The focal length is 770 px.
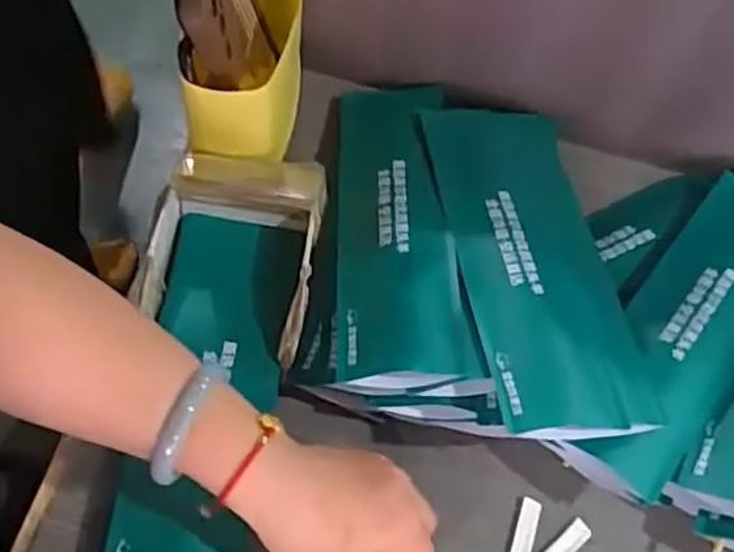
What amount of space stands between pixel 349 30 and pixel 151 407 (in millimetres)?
380

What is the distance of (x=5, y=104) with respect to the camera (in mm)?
1140

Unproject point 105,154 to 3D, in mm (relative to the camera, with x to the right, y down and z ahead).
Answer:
(-406, -189, 1199)

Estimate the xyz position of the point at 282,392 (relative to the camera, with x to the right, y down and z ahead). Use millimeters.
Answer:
(-56, 77, 501)

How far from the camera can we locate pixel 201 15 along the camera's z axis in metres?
0.461

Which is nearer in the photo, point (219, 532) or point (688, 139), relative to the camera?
point (219, 532)

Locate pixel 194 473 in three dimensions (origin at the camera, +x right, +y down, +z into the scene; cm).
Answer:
(-8.8, 10.1, 38.5)

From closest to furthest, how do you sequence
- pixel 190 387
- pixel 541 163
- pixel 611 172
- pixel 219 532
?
pixel 190 387
pixel 219 532
pixel 541 163
pixel 611 172

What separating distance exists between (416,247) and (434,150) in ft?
0.374

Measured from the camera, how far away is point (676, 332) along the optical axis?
1.672 ft

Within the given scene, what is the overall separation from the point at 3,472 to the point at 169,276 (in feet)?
0.563

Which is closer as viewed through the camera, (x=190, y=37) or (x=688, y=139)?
(x=190, y=37)

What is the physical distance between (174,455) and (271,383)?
0.131 m

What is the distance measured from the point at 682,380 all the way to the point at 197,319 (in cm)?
31.7

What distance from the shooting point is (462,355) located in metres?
0.451

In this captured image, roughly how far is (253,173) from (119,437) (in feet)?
0.678

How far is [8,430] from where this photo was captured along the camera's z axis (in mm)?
657

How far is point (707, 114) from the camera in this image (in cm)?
59.0

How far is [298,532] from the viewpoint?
1.259 feet

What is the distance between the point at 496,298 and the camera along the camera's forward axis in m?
0.497

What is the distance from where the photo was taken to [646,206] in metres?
0.593

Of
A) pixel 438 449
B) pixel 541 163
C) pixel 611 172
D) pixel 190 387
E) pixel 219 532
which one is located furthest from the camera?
pixel 611 172

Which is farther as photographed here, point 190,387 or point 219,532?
point 219,532
